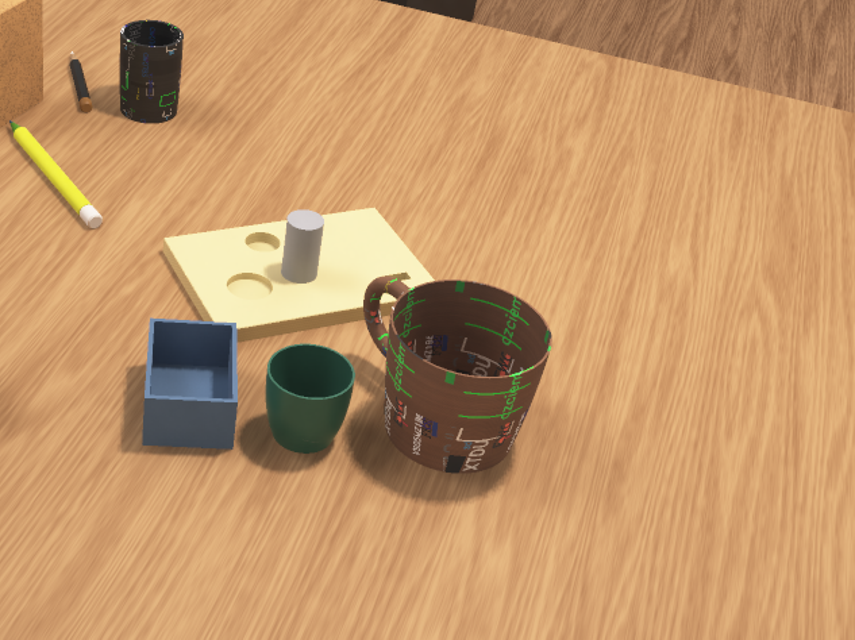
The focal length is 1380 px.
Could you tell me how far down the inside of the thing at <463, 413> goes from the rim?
roughly 6.8 cm
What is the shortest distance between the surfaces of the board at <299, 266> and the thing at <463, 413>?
roughly 3.5 cm
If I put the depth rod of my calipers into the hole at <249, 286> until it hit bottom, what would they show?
roughly 0.5 cm
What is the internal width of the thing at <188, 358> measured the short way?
roughly 4.4 cm
